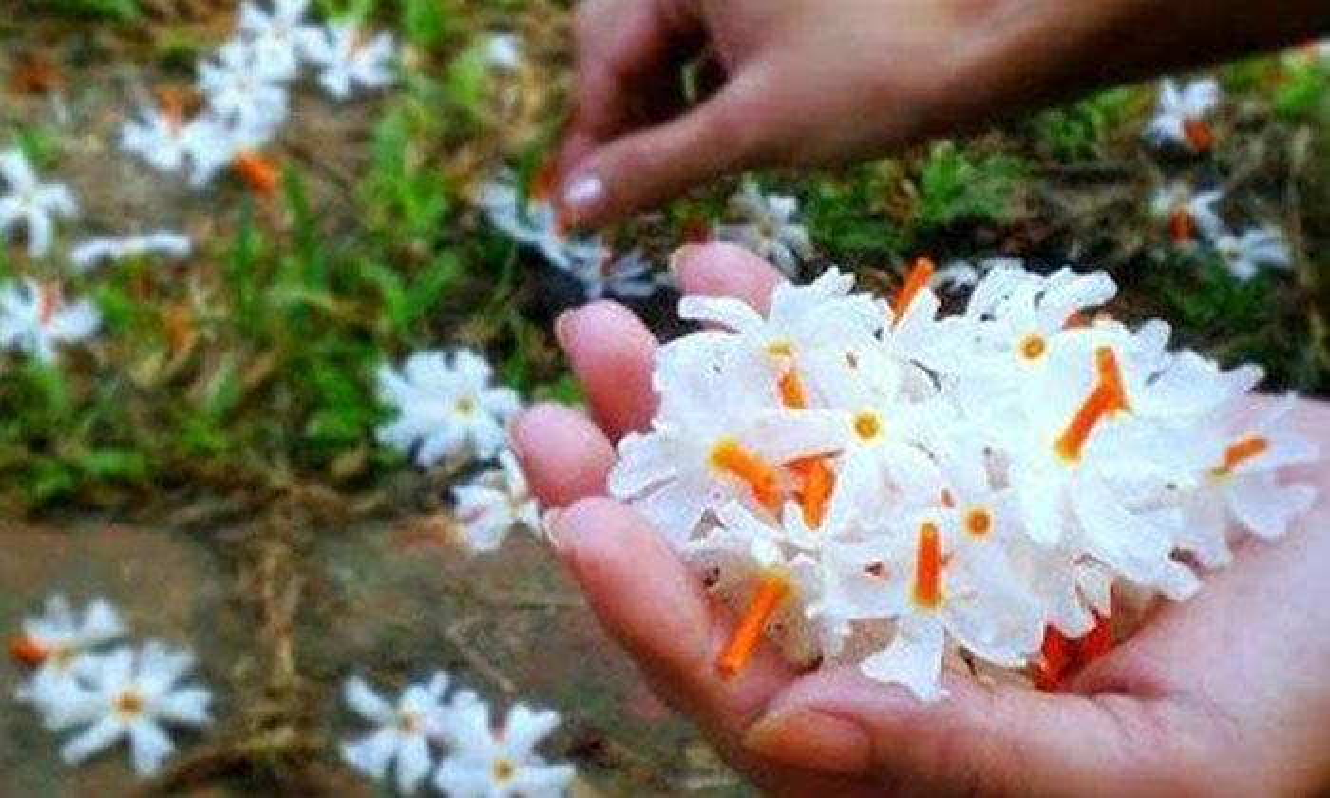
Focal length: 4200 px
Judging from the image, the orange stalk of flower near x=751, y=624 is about 1.8 cm long.
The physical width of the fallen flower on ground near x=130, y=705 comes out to 3.2 cm.
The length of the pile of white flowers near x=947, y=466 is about 10.9 cm.
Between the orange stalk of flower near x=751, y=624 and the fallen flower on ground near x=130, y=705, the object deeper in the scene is the fallen flower on ground.
